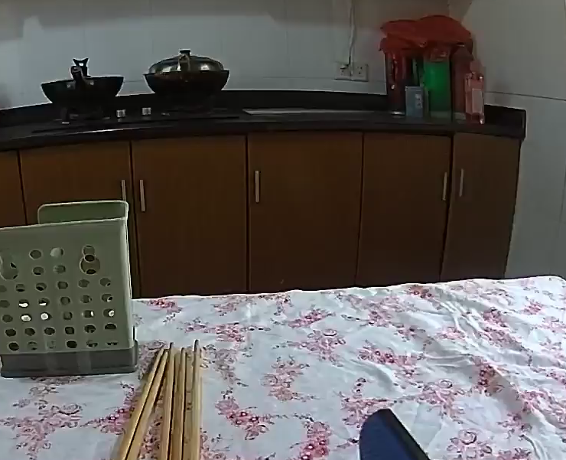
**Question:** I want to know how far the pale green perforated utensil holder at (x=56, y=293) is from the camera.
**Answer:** 0.34 m

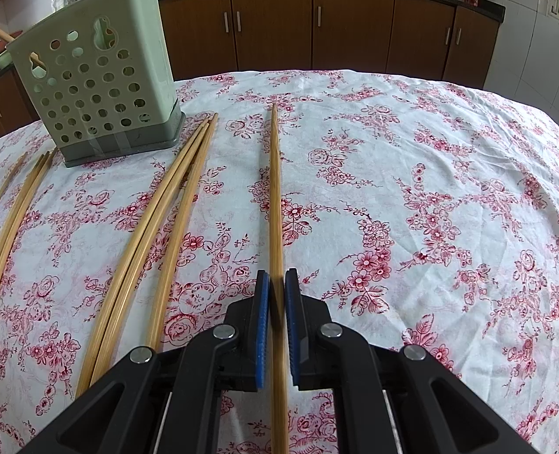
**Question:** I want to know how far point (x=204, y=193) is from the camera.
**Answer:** 0.17 m

